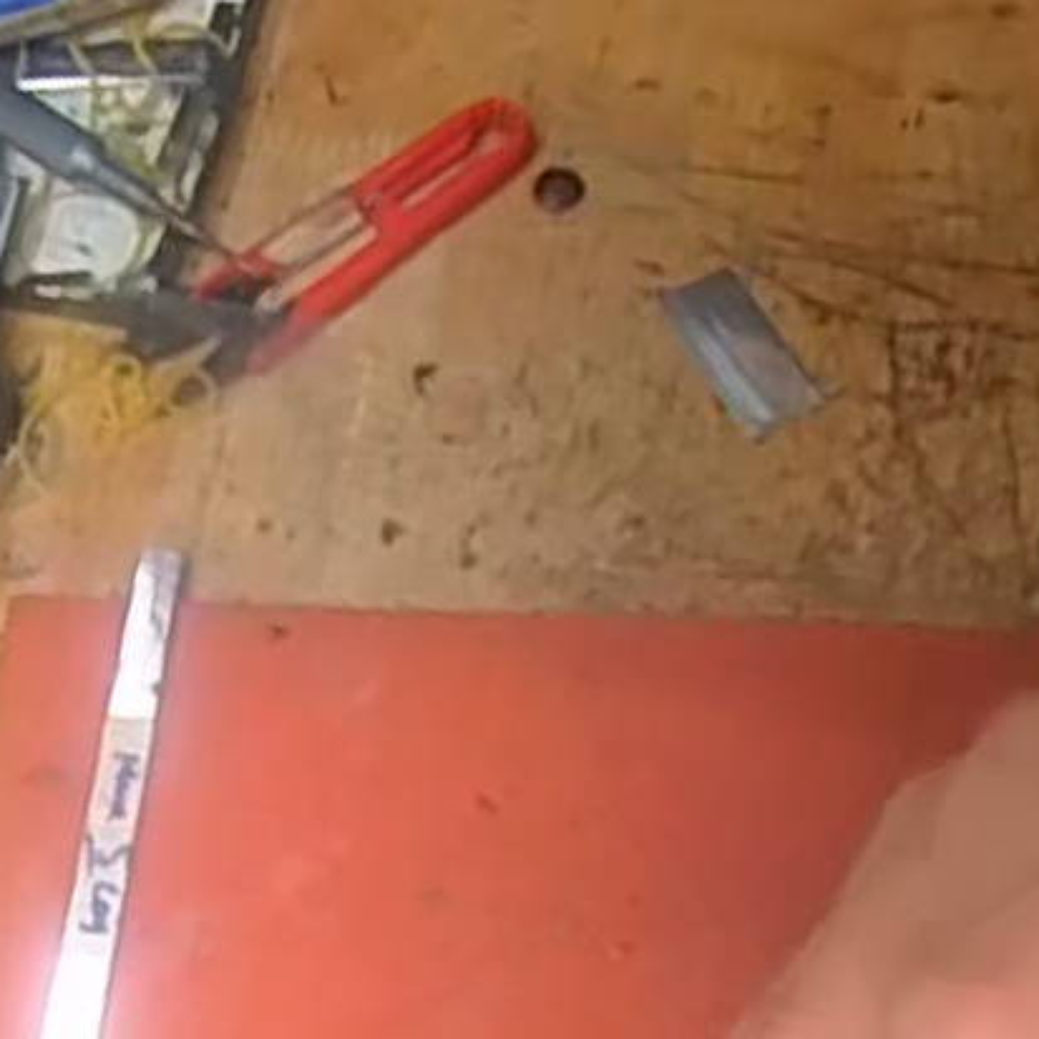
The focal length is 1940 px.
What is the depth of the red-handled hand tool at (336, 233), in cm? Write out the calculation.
Edges: (151, 357), (536, 126)
Real size parallel to the image plane ≈ 9.7 cm
Size in the image = sqrt((536 - 151)^2 + (357 - 126)^2) = 449 px
Depth = focal length * real size / size in the image = 1940 * 9.7 / 449 = 41.9 cm
